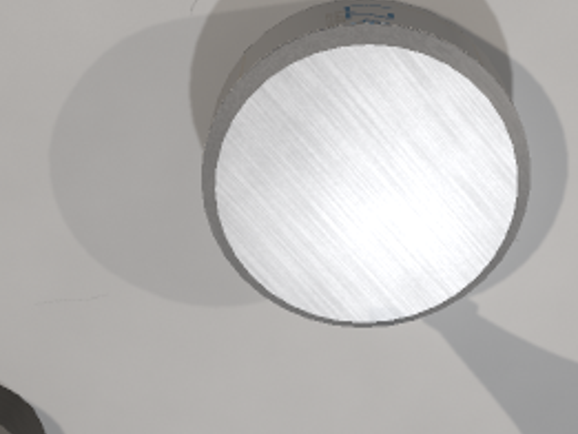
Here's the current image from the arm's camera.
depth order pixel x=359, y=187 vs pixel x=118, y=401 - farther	pixel x=118, y=401
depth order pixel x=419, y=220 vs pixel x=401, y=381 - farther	pixel x=401, y=381
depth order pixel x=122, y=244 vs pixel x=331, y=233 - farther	pixel x=122, y=244
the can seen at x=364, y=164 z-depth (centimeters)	27.4
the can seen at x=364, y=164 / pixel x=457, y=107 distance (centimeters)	2.7
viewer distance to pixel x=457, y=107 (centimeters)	26.7
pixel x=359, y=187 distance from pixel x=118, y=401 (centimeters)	12.2
